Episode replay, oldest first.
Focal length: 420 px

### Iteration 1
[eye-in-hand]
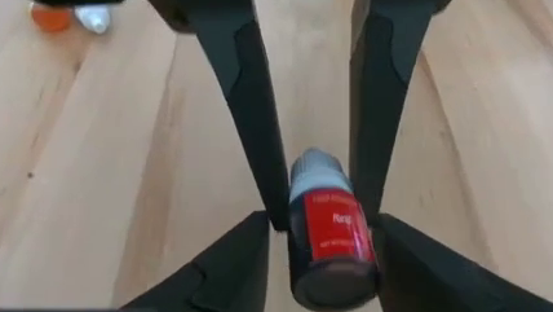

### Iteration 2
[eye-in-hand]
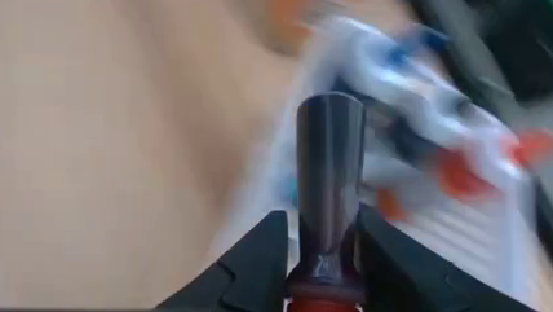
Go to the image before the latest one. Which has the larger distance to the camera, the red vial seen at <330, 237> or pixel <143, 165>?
pixel <143, 165>
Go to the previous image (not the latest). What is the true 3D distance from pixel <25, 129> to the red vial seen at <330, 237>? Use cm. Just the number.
16.7
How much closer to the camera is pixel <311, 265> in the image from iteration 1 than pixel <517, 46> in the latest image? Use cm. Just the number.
198.9
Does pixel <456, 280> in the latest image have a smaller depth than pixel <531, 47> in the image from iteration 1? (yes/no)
Yes.
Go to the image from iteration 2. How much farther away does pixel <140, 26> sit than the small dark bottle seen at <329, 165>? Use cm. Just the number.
16.3
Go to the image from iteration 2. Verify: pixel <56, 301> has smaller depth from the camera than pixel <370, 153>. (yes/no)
Yes.
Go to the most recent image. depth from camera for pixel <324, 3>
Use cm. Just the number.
26.1
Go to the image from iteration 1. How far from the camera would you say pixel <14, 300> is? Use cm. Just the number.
14.5
